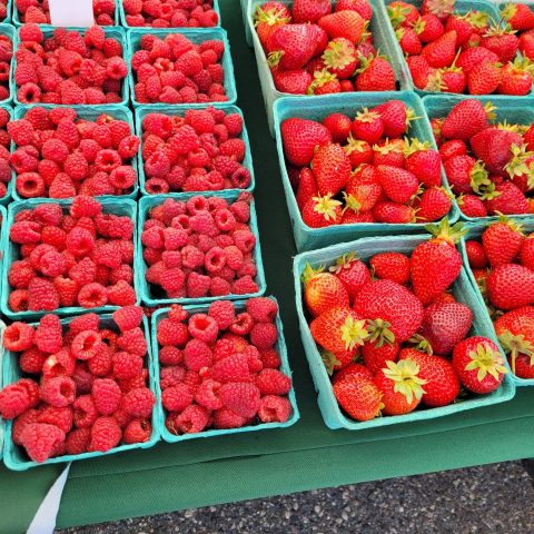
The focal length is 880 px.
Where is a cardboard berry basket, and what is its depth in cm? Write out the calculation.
Pixel: (319, 366)
Edge pixels: (295, 257), (480, 406)
Apparent span = sqrt((480 - 295)^2 + (406 - 257)^2) = 238 px
Physical span: about 16.8 cm
Depth = focal length * physical span / apparent span = 880 * 16.8 / 238 = 62.1 cm
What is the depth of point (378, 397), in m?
0.58
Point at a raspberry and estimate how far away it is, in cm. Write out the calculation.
Pixel: (105, 435)
Edge pixels: (95, 451), (114, 418)
Apparent span = sqrt((114 - 95)^2 + (451 - 418)^2) = 38 px
Physical span: about 2.4 cm
Depth = focal length * physical span / apparent span = 880 * 2.4 / 38 = 55.6 cm
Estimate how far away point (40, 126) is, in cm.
69.2
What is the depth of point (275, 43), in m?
0.72
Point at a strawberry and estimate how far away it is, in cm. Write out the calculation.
Pixel: (436, 261)
Edge pixels: (423, 304), (448, 224)
Apparent span = sqrt((448 - 423)^2 + (304 - 224)^2) = 84 px
Physical span: about 6.0 cm
Depth = focal length * physical span / apparent span = 880 * 6.0 / 84 = 62.9 cm
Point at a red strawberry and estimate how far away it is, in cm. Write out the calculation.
Pixel: (478, 365)
Edge pixels: (465, 339), (492, 391)
Apparent span = sqrt((492 - 465)^2 + (391 - 339)^2) = 59 px
Physical span: about 3.9 cm
Depth = focal length * physical span / apparent span = 880 * 3.9 / 59 = 58.2 cm
